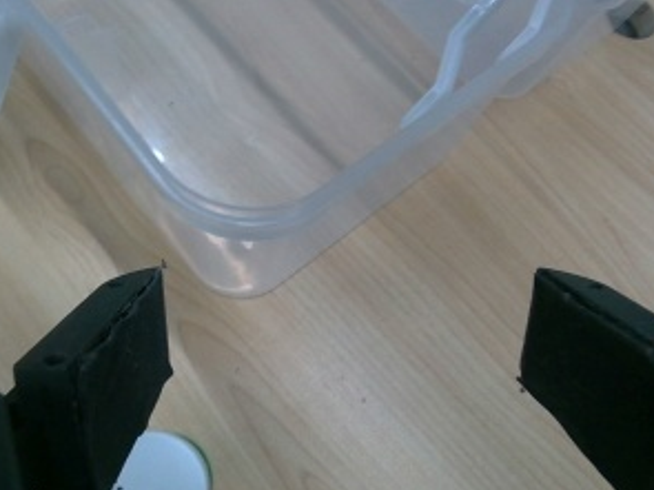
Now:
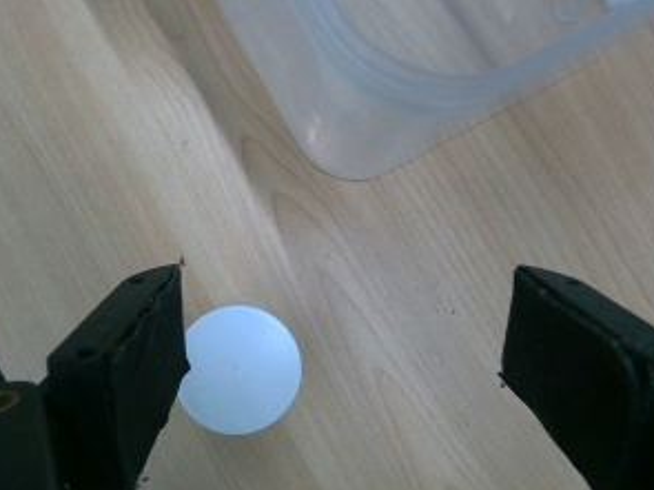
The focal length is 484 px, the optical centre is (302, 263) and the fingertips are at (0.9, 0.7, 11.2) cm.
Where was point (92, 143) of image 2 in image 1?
[2, 305]
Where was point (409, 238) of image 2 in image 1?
[308, 339]
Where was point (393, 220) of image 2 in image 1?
[291, 326]
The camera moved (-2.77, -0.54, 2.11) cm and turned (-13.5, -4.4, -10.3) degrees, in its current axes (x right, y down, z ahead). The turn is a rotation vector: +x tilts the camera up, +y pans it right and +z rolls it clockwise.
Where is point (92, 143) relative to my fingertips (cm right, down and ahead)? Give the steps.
Match in image 1: (2, 305)
Lens distortion: small
Corrected for the turn = (2, 305) rotated by (13.5, 4.4, 10.3) degrees = (53, 141)
Shift in x = 53 − 92 = -39 px
Pixels from centre = 53 − 302 = -249 px
Depth = (focal length × move right − pixels from centre × move ahead) ÷ shift = (484 × (-2.77) − (-249) × 2.11) ÷ (-39) = (-1340.68 − (-525.39)) ÷ (-39) = -815.29 ÷ (-39) = 20.9 cm
Right of the camera = (x − centre x) × depth ÷ focal length = (92 − 302) × 20.9 ÷ 484 = -9.1 cm
Down from the camera = (y − centre y) × depth ÷ focal length = (143 − 263) × 20.9 ÷ 484 = -5.2 cm
From the fingertips = (right, down, depth) − fingertips = (-9.1, -5.2, 20.9) − (0.9, 0.7, 11.2) = (-10.0, -5.9, 9.7) cm
Between the fingers? no
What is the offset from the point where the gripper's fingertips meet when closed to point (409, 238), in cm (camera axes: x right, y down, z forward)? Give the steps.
Match in image 1: (308, 339)
Lens distortion: small
Corrected for the turn = (308, 339) rotated by (13.5, 4.4, 10.3) degrees = (342, 228)
Shift in x = 342 − 409 = -67 px
Pixels from centre = 342 − 302 = 40 px
Depth = (focal length × move right − pixels from centre × move ahead) ÷ shift = (484 × (-2.77) − 40 × 2.11) ÷ (-67) = (-1340.68 − 84.4) ÷ (-67) = -1425.08 ÷ (-67) = 21.3 cm
Right of the camera = (x − centre x) × depth ÷ focal length = (409 − 302) × 21.3 ÷ 484 = 4.7 cm
Down from the camera = (y − centre y) × depth ÷ focal length = (238 − 263) × 21.3 ÷ 484 = -1.1 cm
From the fingertips = (right, down, depth) − fingertips = (4.7, -1.1, 21.3) − (0.9, 0.7, 11.2) = (3.8, -1.8, 10.1) cm
Between the fingers? no
